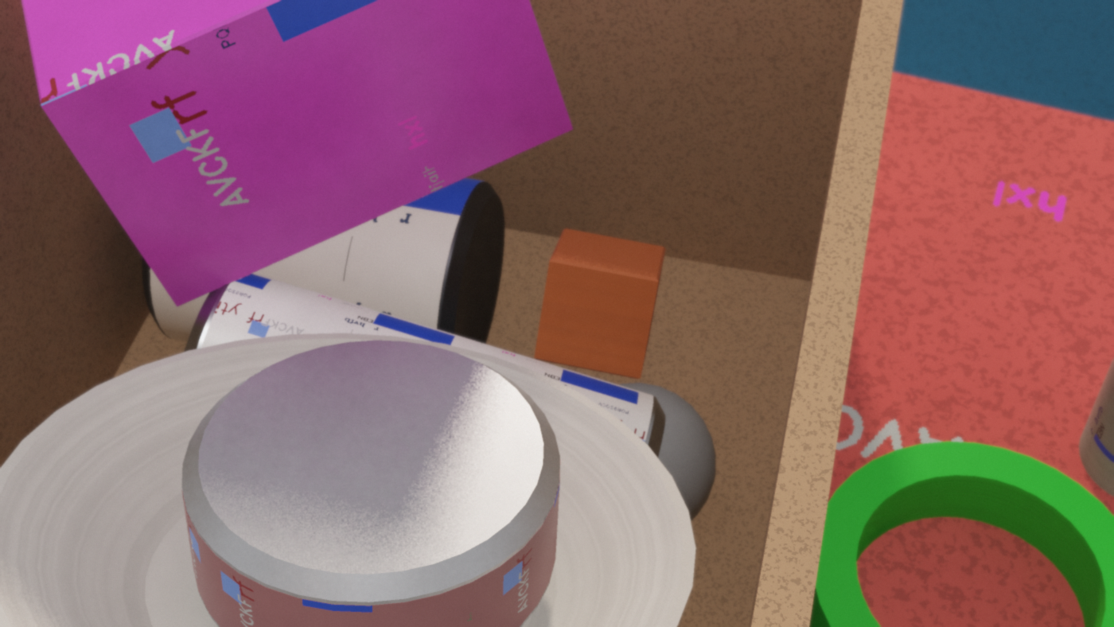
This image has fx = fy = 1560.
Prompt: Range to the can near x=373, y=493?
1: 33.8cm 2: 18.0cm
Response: 1

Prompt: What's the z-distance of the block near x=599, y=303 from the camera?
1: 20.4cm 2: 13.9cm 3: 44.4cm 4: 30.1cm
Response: 3

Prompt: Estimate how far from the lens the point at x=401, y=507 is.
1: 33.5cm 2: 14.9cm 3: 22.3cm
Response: 1

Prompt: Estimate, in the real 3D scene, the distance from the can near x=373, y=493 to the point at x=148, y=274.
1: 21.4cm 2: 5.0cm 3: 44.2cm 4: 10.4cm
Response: 1

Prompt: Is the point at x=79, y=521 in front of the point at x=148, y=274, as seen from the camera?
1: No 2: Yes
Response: 2

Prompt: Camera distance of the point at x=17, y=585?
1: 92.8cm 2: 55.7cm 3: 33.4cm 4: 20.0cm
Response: 3

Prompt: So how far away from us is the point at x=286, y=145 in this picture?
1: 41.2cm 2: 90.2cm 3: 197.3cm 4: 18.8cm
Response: 1

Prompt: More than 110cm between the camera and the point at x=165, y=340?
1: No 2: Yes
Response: 1

